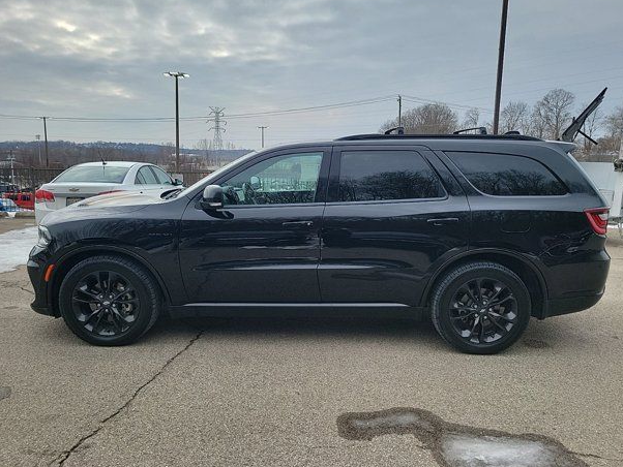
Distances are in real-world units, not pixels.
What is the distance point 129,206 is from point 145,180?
226 inches

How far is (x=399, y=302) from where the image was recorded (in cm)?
390

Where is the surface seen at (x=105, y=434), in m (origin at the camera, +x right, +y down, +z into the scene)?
(-1.20, 1.17, 2.70)

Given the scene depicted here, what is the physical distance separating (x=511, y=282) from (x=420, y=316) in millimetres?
788

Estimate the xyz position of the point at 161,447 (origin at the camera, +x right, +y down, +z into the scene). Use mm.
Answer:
(-830, 1193, 2573)

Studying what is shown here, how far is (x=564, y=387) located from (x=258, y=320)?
2.73 meters

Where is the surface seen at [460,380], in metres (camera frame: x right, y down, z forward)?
(1.10, 1.09, 3.42)

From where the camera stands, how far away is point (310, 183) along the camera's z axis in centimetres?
392

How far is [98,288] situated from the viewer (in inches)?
154

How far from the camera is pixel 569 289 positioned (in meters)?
3.86

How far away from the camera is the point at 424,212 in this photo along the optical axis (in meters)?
3.80

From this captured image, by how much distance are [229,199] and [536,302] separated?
2.75m

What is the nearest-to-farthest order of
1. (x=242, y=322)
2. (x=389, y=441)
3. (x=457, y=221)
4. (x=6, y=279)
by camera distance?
1. (x=389, y=441)
2. (x=457, y=221)
3. (x=242, y=322)
4. (x=6, y=279)

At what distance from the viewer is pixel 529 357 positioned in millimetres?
3848

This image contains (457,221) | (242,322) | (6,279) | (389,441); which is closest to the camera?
(389,441)

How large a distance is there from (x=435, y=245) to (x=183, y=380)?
221 centimetres

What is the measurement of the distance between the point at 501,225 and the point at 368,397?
176 centimetres

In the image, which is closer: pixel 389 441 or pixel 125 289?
pixel 389 441

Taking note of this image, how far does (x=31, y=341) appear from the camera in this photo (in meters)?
4.09

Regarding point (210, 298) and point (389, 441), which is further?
point (210, 298)

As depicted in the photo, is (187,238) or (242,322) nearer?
(187,238)

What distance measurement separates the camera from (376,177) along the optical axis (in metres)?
3.91

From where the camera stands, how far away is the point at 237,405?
9.92 ft
